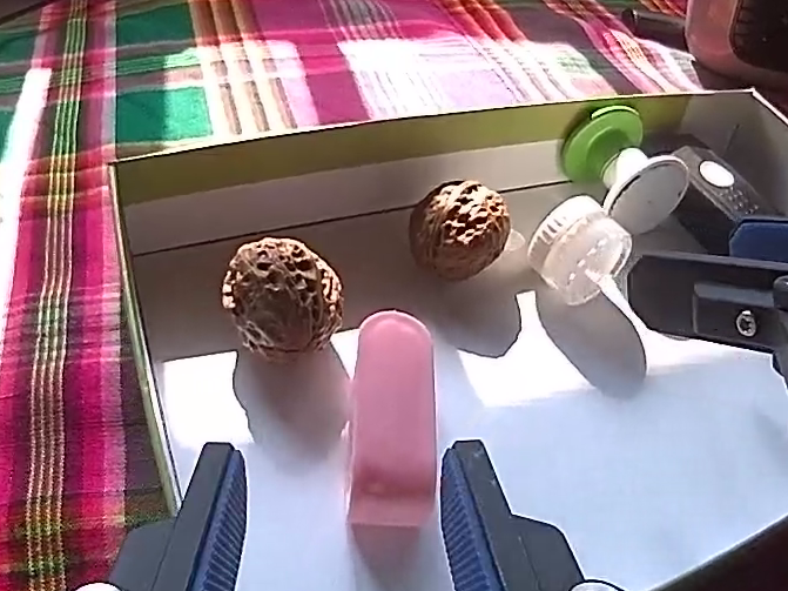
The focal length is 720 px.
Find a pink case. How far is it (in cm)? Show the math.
Location: (396, 422)
Opposite edges: (392, 527), (395, 310)
Apparent span = √((395 − 392)² + (527 − 310)²) = 217 px
True span ≈ 4.9 cm
Distance from the camera = focal length × true span / apparent span = 720 × 4.9 / 217 = 16.3 cm
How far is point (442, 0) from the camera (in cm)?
35.8
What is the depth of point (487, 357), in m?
0.19
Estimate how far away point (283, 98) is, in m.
0.28
